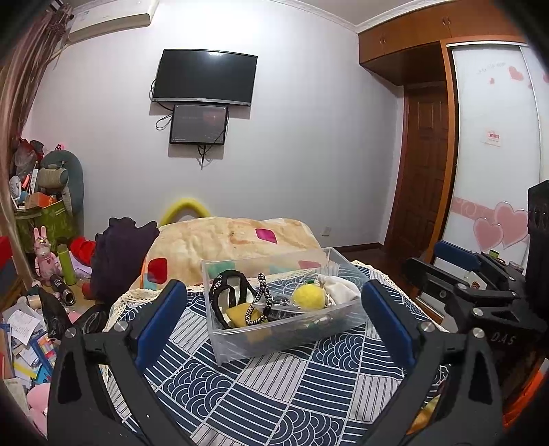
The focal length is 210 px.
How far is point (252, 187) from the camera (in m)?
1.631
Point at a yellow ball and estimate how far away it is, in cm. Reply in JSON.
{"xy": [309, 296], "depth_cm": 26.9}
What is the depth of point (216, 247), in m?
0.724
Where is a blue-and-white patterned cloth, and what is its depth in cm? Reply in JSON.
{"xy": [321, 392], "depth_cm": 19.3}
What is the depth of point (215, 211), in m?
1.583
